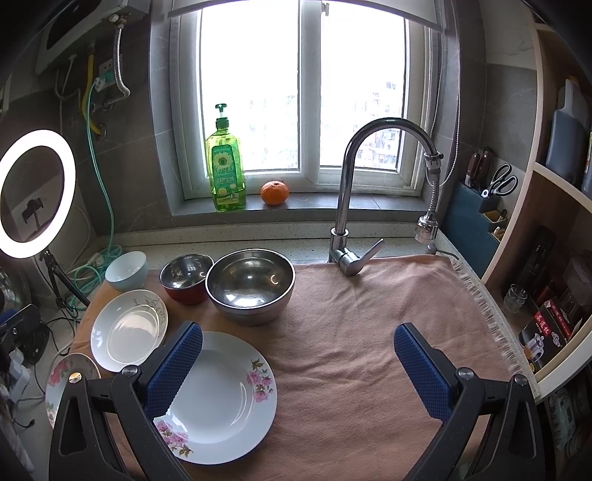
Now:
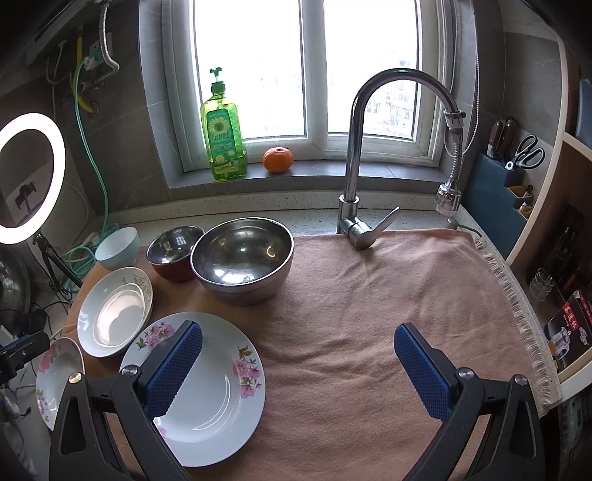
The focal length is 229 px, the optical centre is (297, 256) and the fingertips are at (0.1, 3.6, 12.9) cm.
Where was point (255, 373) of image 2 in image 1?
[267, 380]
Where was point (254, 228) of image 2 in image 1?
[259, 258]
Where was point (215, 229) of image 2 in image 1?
[225, 259]
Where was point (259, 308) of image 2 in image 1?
[265, 328]
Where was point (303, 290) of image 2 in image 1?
[302, 312]
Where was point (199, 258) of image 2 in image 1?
[211, 284]
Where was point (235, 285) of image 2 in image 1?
[248, 308]
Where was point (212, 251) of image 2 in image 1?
[222, 278]
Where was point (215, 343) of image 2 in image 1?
[229, 357]
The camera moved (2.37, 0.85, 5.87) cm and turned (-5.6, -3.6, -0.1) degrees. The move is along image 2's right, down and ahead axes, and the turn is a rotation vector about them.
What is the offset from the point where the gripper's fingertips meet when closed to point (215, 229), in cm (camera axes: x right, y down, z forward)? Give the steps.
Same point in image 1: (225, 259)
Lens distortion: small
Corrected for the turn = (225, 259) rotated by (5.6, 3.6, 0.1) degrees = (240, 237)
Disparity in x = 240 − 215 = 25 px
Pixels from centre = 240 − 297 = -57 px
Depth = (focal length × move right − pixels from centre × move ahead) / disparity = (229 × 2.37 − (-57) × 5.87) / 25 = (542.73 − (-334.59)) / 25 = 877.32 / 25 = 35.1 cm
Right of the camera ≈ -13.1 cm
Down from the camera ≈ -4.3 cm
Offset = (right, down, depth) − fingertips = (-13.1, -4.3, 35.1) − (0.1, 3.6, 12.9) = (-13.2, -7.9, 22.2) cm
Between the fingers? no
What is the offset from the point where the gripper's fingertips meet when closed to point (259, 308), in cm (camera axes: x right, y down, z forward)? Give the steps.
Same point in image 1: (265, 328)
Lens distortion: small
Corrected for the turn = (265, 328) rotated by (5.6, 3.6, 0.1) degrees = (280, 304)
Disparity in x = 280 − 259 = 21 px
Pixels from centre = 280 − 297 = -17 px
Depth = (focal length × move right − pixels from centre × move ahead) / disparity = (229 × 2.37 − (-17) × 5.87) / 21 = (542.73 − (-99.79)) / 21 = 642.52 / 21 = 30.6 cm
Right of the camera ≈ -5.2 cm
Down from the camera ≈ 7.2 cm
Offset = (right, down, depth) − fingertips = (-5.2, 7.2, 30.6) − (0.1, 3.6, 12.9) = (-5.3, 3.6, 17.7) cm
Between the fingers? no
